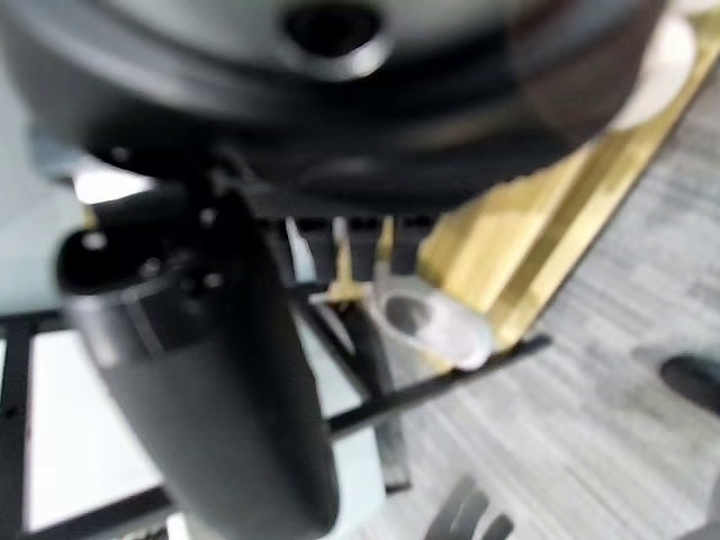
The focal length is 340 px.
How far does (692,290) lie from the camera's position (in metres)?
0.52

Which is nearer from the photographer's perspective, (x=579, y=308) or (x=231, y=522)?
(x=231, y=522)

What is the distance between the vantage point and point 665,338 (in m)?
0.55

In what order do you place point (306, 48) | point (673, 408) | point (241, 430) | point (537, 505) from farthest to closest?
point (537, 505)
point (673, 408)
point (241, 430)
point (306, 48)

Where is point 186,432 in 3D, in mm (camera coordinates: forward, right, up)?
(62, -32, -28)

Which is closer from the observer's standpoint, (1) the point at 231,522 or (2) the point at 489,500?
(1) the point at 231,522

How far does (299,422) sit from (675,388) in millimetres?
696

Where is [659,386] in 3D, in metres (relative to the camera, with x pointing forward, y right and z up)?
(0.562, 0.501, -0.177)

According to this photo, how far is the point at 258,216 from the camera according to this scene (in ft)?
0.25

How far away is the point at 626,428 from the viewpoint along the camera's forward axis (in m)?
0.60

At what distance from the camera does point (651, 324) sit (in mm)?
563

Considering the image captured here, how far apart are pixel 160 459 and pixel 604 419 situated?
78.2cm

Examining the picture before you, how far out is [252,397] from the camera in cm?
6.4

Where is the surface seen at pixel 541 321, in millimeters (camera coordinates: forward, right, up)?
(704, 379, -85)

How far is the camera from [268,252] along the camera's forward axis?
0.07 meters

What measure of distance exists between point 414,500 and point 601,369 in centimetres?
74.4

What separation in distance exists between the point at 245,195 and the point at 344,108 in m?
0.03

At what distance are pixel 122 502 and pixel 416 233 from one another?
0.34 meters

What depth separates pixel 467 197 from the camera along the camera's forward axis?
6.5cm

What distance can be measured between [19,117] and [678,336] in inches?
34.40

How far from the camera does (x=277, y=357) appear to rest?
6.7 cm

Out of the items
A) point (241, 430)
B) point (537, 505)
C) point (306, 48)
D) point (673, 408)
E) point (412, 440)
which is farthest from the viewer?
point (412, 440)

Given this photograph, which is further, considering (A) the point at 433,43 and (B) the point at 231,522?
(B) the point at 231,522
